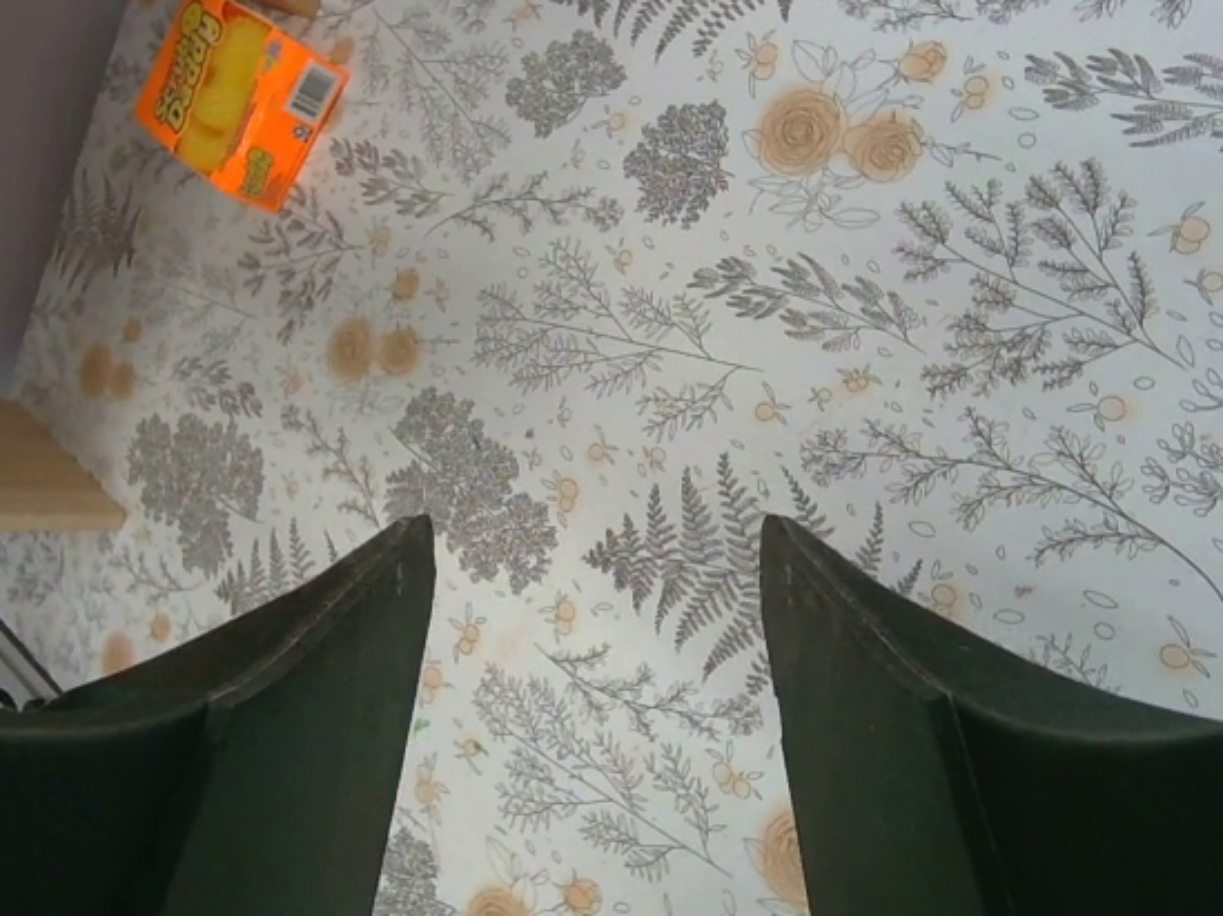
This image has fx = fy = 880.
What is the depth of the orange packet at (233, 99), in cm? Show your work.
Real span ≈ 10.3 cm
Opposite edges: (196, 169), (273, 26)
Apparent span = sqrt((273 - 196)^2 + (169 - 26)^2) = 162 px
Distance from the camera = focal length * real span / apparent span = 880 * 10.3 / 162 = 56.0 cm
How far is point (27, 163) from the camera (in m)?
0.701
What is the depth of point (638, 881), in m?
0.400
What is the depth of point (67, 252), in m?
0.711
